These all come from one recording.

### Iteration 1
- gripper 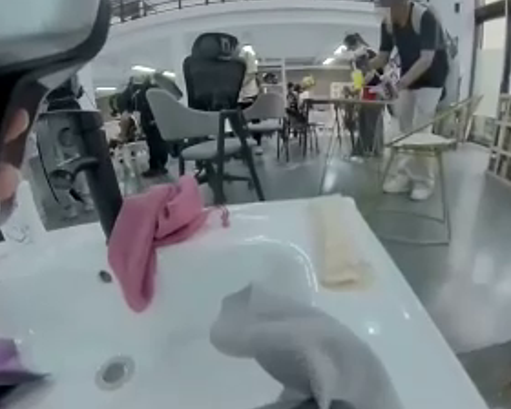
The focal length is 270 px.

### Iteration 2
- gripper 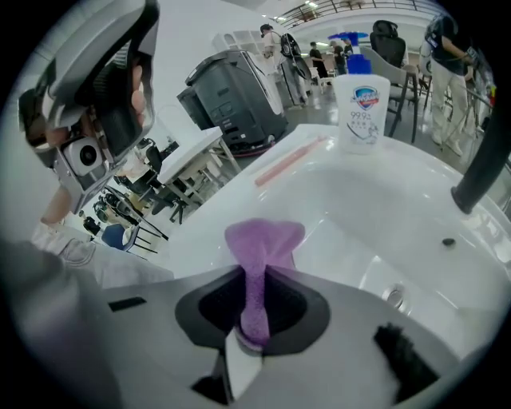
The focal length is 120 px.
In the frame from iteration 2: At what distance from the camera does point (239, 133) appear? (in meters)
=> 1.06
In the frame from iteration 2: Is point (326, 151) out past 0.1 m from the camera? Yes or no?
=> Yes.
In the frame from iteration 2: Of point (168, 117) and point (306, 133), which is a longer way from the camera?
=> point (168, 117)
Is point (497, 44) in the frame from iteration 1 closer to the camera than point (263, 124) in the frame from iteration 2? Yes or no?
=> No.
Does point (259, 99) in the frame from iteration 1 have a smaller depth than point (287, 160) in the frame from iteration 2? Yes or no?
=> No.
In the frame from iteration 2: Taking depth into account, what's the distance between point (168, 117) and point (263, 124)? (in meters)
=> 0.96
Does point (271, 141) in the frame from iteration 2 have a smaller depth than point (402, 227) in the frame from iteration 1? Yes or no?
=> Yes.
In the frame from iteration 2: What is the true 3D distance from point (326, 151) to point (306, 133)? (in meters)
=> 0.08
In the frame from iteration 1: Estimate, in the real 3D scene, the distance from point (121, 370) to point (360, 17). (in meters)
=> 6.39
